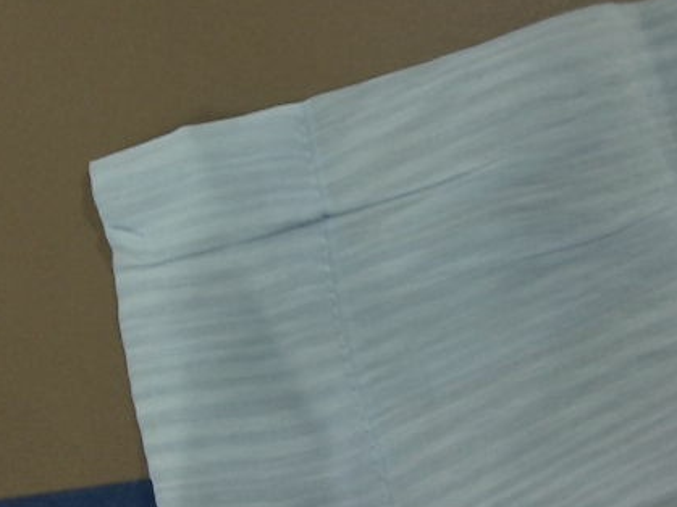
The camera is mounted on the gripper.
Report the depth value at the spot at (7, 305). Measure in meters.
0.16m
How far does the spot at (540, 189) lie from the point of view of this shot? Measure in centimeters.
18cm
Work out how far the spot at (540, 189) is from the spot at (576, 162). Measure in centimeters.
1cm
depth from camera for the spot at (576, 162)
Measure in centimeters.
18cm
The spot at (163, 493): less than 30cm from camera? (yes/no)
Yes
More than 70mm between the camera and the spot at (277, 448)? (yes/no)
Yes
